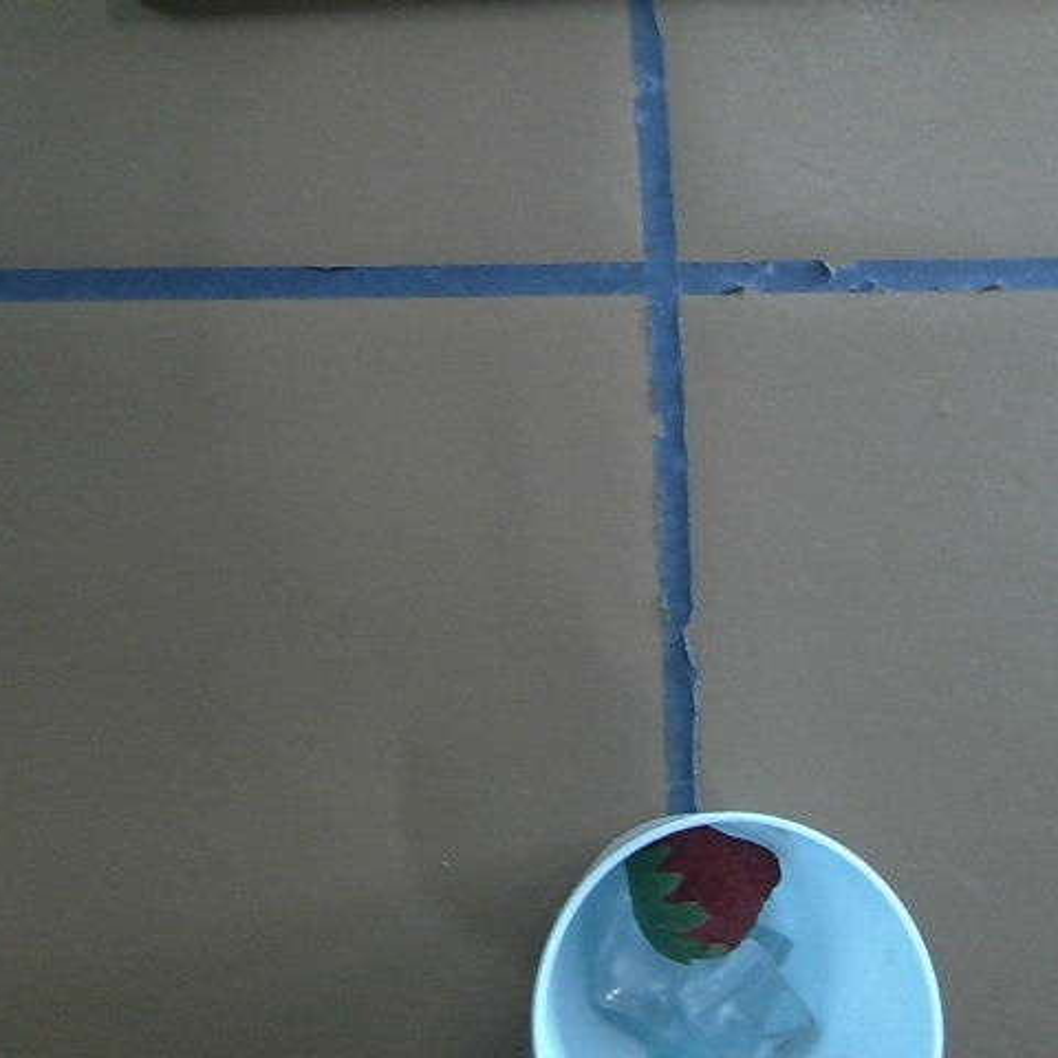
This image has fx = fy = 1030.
**Question:** Jaw opening for the strawberry near column 708, row 891? Spell it out.
**Answer:** four centimetres

**Question:** How far into the scene is the strawberry near column 708, row 891, counting from the camera? Spell it out.
**Answer:** twenty-six centimetres

